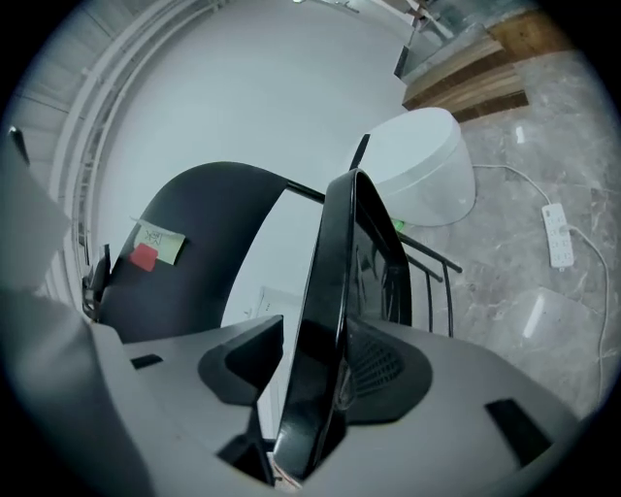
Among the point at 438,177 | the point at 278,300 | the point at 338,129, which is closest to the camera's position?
the point at 438,177

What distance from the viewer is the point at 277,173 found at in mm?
928

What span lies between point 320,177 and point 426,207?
27.79 inches

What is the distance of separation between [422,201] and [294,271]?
92.2 cm

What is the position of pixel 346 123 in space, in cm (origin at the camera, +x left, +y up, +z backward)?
(-27.4, 94.3, -93.0)

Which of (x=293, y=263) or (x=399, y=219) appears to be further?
(x=293, y=263)

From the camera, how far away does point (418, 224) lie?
2.557 feet

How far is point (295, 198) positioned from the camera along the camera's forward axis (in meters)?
0.990

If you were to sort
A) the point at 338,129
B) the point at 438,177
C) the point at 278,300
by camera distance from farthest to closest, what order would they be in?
the point at 338,129 → the point at 278,300 → the point at 438,177

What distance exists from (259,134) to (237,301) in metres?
1.259

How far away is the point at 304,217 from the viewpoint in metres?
1.033

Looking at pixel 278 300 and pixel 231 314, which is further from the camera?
pixel 231 314

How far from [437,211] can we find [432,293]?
16.34 inches

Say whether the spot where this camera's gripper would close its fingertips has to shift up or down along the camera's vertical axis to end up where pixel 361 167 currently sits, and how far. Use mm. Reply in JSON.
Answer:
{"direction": "up", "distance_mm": 440}

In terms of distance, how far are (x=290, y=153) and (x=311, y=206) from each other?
0.399 metres

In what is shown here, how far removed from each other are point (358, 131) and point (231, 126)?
37.38 inches

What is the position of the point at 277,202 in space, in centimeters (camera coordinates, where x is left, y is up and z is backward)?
(23.0, 29.5, -97.1)

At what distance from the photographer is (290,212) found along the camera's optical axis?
100.4cm

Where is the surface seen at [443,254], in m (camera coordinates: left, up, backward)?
(-0.684, -0.049, -0.606)

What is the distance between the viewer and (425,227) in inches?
29.81

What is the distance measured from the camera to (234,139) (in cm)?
81.1

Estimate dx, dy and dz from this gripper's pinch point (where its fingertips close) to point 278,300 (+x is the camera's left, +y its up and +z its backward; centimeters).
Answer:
(17.5, -25.6, -67.5)

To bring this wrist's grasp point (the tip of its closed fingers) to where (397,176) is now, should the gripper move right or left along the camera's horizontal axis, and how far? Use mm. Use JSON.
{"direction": "right", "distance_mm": 311}

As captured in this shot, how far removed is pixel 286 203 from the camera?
0.985m

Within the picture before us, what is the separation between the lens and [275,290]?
836 millimetres

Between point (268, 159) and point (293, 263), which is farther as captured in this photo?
point (293, 263)

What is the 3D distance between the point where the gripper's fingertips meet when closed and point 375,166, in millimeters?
669
